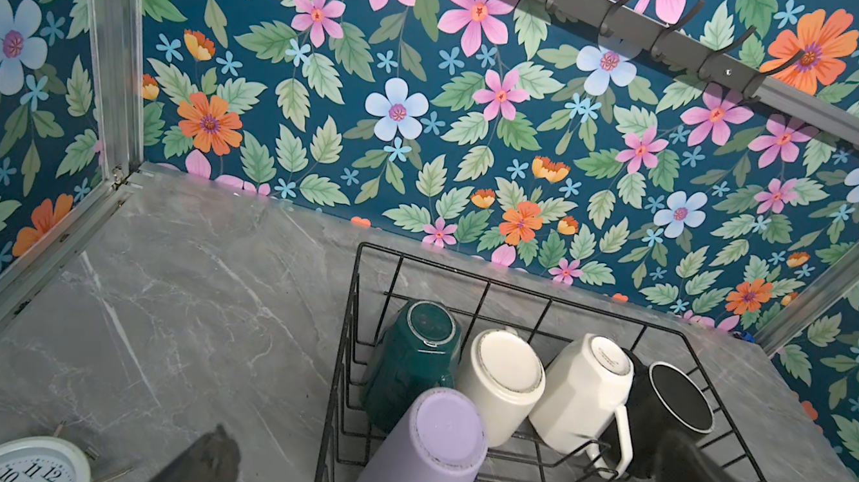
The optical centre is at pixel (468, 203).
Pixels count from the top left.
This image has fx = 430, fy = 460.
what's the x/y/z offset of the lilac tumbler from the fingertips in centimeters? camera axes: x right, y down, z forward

-1.9, 11.8, 19.8

